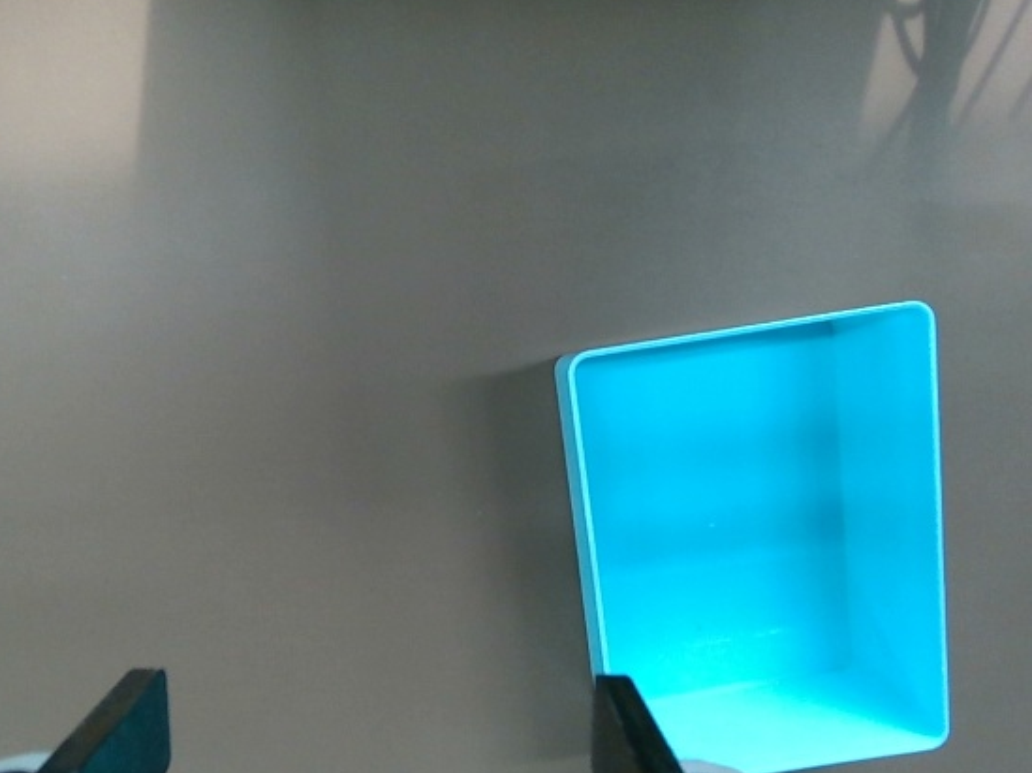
Question: What's the distance from my viewpoint to the blue box?
Answer: around 0.560 m

Question: How wide should I open the fingers to get around the blue box?
Answer: around 0.241 m

